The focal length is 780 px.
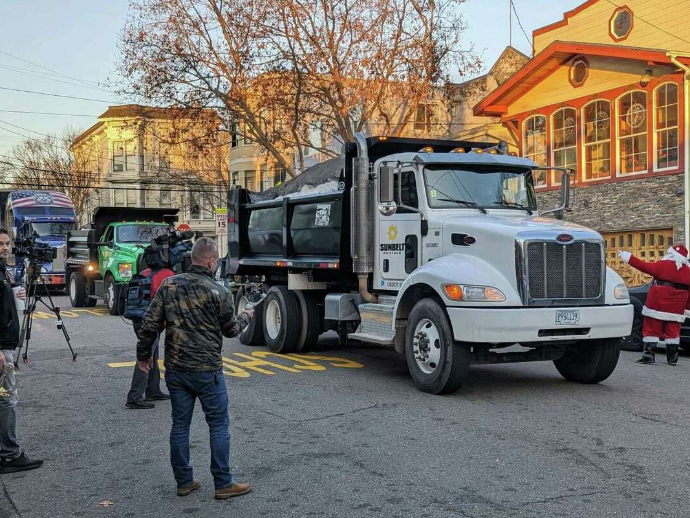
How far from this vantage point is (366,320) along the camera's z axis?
32.6ft

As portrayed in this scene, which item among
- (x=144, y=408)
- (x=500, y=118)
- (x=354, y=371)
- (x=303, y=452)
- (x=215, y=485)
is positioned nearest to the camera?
(x=215, y=485)

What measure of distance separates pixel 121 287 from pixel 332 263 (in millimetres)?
9737

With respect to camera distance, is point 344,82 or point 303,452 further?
point 344,82

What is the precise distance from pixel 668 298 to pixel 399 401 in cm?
476

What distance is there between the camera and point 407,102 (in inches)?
941

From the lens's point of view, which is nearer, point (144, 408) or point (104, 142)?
point (144, 408)

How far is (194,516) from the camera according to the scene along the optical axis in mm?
4822

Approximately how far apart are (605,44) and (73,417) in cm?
1826

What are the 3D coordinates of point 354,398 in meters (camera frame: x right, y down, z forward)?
(0.10, 1.50, 8.39)

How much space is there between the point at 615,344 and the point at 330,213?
4157 mm

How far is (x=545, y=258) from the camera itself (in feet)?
27.0

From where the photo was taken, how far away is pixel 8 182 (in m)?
51.9

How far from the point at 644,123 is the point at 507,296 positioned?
14.2 metres

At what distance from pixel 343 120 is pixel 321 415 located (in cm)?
1812

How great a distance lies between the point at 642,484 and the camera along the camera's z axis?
527 cm

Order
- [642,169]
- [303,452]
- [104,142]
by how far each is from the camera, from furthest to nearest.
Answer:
[104,142], [642,169], [303,452]

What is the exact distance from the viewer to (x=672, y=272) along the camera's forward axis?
10831 mm

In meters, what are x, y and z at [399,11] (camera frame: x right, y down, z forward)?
(1.62, -7.30, 22.94)

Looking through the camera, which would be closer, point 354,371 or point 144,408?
point 144,408

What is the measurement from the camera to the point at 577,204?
72.7 ft

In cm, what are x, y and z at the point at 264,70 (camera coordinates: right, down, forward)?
(-241, -564, 2336)

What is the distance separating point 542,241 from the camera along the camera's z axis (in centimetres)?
821
